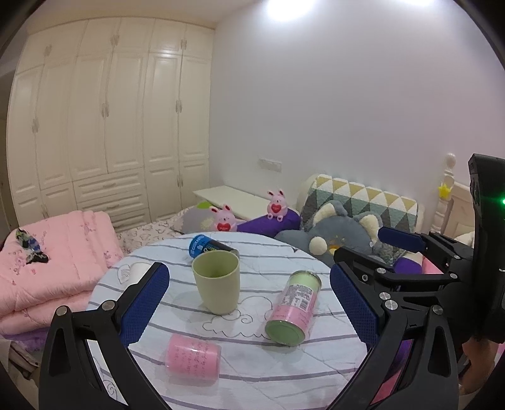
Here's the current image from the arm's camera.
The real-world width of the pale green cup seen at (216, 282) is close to 7.1 cm.
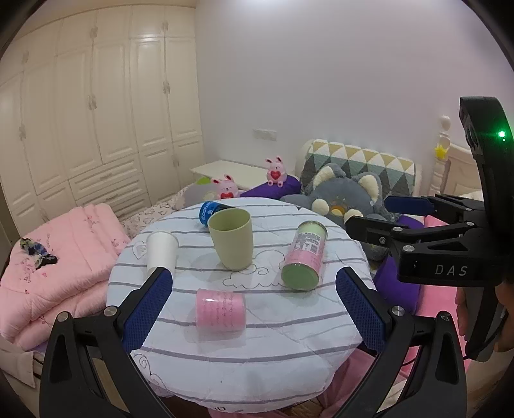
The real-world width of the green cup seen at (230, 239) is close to 7.1 cm.
